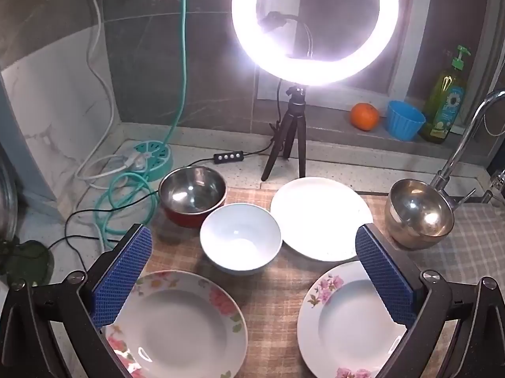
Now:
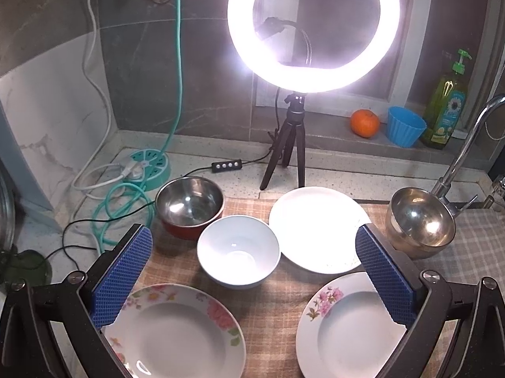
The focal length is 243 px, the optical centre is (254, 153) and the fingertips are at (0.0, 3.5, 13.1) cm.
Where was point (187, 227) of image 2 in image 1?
[190, 215]
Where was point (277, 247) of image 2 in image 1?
[278, 235]
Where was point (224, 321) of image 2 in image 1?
[226, 307]
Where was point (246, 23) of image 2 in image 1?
[250, 17]
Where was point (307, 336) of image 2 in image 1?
[308, 323]
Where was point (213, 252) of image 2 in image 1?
[215, 239]
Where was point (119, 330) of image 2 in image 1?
[120, 319]
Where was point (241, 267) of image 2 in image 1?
[243, 254]
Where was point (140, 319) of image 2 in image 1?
[143, 306]
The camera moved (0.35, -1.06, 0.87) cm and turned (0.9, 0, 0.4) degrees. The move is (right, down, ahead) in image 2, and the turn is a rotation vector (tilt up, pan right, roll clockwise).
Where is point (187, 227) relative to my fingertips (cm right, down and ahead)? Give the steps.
Same point in image 1: (190, 215)
Lens distortion: small
With the camera's turn undone = (190, 215) rotated by (-0.9, 0, -0.4) degrees = (190, 220)
Disparity in y = 220 − 227 = -7 px, too small to triangulate
Estimated depth ≈ 32.1 cm
Right of the camera ≈ -9.5 cm
Down from the camera ≈ 10.4 cm
From the fingertips = (right, down, depth) − fingertips = (-9.5, 10.4, 32.1) − (0.0, 3.5, 13.1) = (-9.5, 6.9, 19.0) cm
Between the fingers? no
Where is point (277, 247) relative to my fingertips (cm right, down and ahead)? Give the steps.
Same point in image 1: (278, 235)
Lens distortion: small
With the camera's turn undone = (278, 235) rotated by (-0.9, 0, -0.4) degrees = (279, 239)
Disparity in y = 239 − 247 = -8 px, too small to triangulate
Estimated depth ≈ 30.6 cm
Right of the camera ≈ 3.0 cm
Down from the camera ≈ 12.5 cm
From the fingertips = (right, down, depth) − fingertips = (3.0, 12.5, 30.6) − (0.0, 3.5, 13.1) = (3.0, 9.0, 17.5) cm
Between the fingers? no
